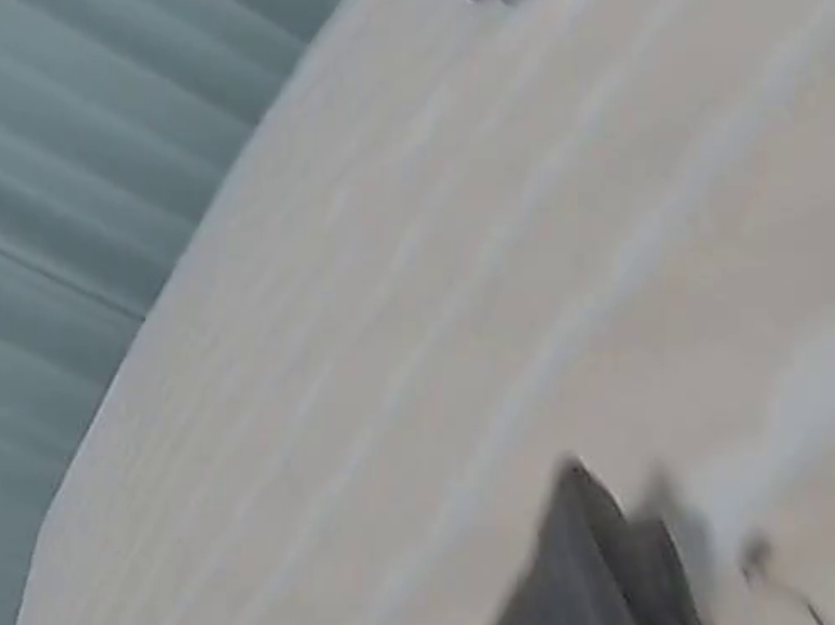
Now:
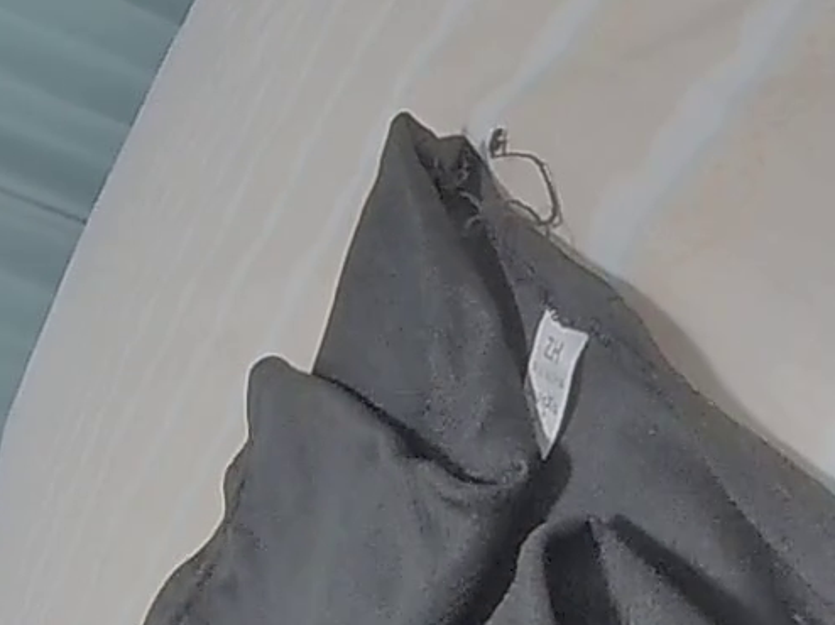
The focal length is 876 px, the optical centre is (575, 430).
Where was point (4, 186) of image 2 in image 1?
[60, 277]
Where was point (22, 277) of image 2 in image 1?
[73, 370]
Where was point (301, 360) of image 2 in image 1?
out of view
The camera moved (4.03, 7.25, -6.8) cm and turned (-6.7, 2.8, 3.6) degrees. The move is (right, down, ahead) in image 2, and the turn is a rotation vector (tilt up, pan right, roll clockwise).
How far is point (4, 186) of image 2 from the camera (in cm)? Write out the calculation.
Same point in image 1: (60, 277)
Lens distortion: too large to triangulate
Depth ≈ 143.4 cm
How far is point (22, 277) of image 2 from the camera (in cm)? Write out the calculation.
Same point in image 1: (73, 370)
Lens distortion: too large to triangulate
Depth ≈ 154.2 cm
